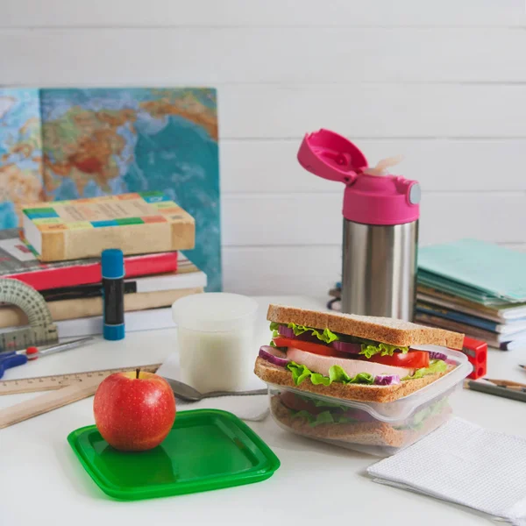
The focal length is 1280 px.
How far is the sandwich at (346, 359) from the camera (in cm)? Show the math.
Endpoints: (261, 346), (452, 370)
Physical span ≈ 18.1 cm
Span in pixels = √((452 − 261)² + (370 − 346)²) = 193 px
Distance = focal length × physical span / span in pixels = 1280 × 18.1 / 193 = 120.0 cm
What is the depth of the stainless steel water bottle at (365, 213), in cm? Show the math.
Endpoints: (346, 137), (398, 319)
Physical span ≈ 21.4 cm
Span in pixels = √((398 − 346)² + (319 − 137)²) = 189 px
Distance = focal length × physical span / span in pixels = 1280 × 21.4 / 189 = 144.9 cm
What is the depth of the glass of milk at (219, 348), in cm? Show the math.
Endpoints: (214, 293), (214, 390)
Physical span ≈ 10.2 cm
Span in pixels = 390 − 293 = 97 px
Distance = focal length × physical span / span in pixels = 1280 × 10.2 / 97 = 134.6 cm
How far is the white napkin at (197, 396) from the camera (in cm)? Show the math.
Endpoints: (161, 377), (267, 389)
Physical span ≈ 10.9 cm
Span in pixels = √((267 − 161)² + (389 − 377)²) = 107 px
Distance = focal length × physical span / span in pixels = 1280 × 10.9 / 107 = 130.4 cm
